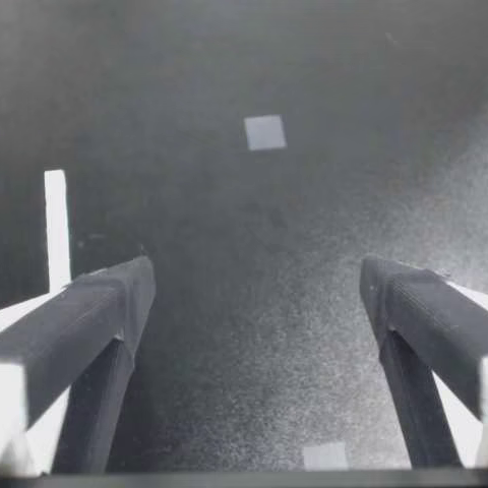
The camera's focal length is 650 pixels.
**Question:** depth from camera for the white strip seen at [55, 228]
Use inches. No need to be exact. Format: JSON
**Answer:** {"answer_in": 12}

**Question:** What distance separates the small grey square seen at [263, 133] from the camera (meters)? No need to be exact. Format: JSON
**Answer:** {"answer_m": 0.33}

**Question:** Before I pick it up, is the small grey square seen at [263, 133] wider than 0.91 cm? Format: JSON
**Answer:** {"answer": true}

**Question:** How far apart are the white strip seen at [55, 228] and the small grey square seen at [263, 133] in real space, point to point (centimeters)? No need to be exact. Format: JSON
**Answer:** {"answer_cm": 11}

